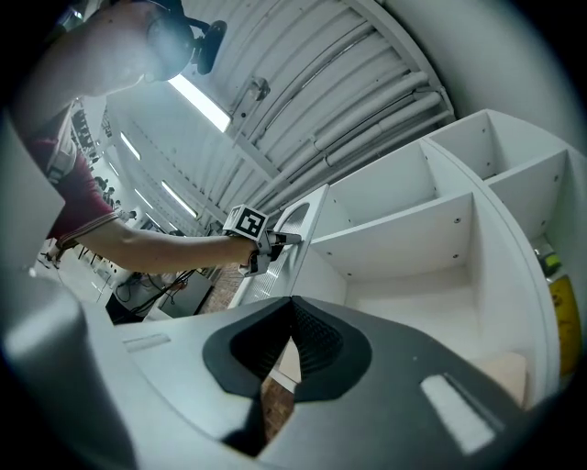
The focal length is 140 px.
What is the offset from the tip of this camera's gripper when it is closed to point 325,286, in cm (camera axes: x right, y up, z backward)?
(10.0, -11.6, -28.9)

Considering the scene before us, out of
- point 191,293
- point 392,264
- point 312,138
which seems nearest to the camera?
point 392,264

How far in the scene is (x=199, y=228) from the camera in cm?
415.2

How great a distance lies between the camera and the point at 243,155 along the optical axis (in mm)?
1517

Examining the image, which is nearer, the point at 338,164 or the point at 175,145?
the point at 338,164

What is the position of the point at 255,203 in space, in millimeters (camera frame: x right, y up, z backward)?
(-518, 365, -1792)

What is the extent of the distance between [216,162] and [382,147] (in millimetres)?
2327

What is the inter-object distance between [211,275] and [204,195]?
71.06 inches

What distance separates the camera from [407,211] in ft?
0.723

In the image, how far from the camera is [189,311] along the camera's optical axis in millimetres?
1710

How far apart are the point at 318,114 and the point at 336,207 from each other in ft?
3.869

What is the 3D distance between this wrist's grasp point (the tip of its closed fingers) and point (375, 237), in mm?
266

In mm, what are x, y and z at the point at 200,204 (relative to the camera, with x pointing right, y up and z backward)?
(-2122, 598, -2761)

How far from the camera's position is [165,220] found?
172.23 inches

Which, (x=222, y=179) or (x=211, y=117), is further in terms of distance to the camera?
(x=222, y=179)

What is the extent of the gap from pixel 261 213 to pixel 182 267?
0.209 meters

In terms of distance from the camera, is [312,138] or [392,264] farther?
[312,138]

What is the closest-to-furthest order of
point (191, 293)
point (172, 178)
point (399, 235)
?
1. point (399, 235)
2. point (191, 293)
3. point (172, 178)

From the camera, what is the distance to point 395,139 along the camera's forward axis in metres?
0.757

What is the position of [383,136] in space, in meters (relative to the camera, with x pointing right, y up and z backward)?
(0.657, 0.694, -0.799)

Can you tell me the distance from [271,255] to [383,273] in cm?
33.9

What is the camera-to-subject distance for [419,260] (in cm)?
28.1

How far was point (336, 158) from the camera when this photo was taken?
102.1 cm

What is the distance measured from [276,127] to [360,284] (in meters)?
1.690

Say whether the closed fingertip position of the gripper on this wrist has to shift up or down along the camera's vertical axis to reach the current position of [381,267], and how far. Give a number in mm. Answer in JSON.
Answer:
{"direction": "down", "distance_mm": 54}

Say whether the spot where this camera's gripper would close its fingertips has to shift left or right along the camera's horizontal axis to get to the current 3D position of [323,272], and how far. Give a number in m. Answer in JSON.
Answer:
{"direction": "right", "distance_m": 0.095}

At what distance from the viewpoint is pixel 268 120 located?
1.309 meters
